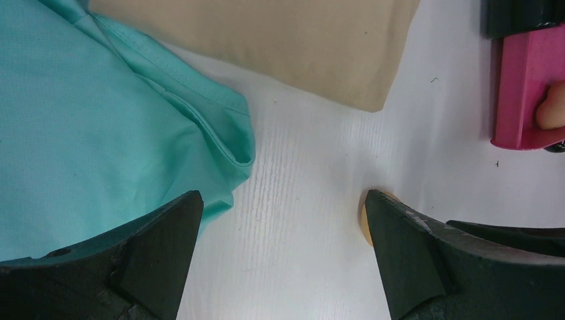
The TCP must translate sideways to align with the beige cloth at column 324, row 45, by 1.3 inches to the right.
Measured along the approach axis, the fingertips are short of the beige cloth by 5.1 inches.
